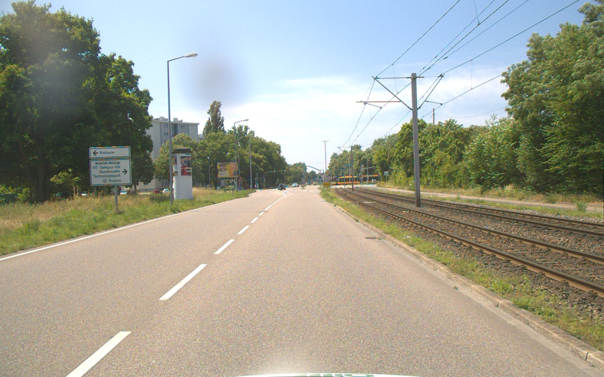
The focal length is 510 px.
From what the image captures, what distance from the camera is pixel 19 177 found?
42781mm

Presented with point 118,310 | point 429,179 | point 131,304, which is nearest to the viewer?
point 118,310

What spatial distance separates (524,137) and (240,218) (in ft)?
72.9

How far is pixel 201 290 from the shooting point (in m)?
7.27

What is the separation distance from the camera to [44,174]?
136 feet

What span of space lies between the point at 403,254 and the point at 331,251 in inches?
63.9

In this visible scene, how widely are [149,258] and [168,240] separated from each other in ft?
11.0

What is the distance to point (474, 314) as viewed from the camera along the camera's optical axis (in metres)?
6.01

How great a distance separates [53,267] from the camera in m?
9.32

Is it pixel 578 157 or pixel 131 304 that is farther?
pixel 578 157

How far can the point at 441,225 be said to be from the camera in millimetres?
17606

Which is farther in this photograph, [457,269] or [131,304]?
[457,269]

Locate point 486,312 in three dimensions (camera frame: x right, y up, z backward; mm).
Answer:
(2200, -1486, -6239)

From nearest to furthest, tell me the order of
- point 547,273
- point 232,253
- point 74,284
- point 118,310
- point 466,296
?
1. point 118,310
2. point 466,296
3. point 74,284
4. point 547,273
5. point 232,253

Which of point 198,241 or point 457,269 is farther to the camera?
point 198,241

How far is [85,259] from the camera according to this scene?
33.6 feet

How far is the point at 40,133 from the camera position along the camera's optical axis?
4192 cm

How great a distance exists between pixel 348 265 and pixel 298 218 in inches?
497

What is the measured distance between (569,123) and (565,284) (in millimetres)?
25878

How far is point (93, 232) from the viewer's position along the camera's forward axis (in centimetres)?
1571

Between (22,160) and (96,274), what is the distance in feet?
121

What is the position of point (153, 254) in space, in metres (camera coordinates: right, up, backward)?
(-3.32, -1.42, -10.99)

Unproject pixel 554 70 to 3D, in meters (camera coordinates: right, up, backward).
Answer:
(14.81, 6.59, -30.41)
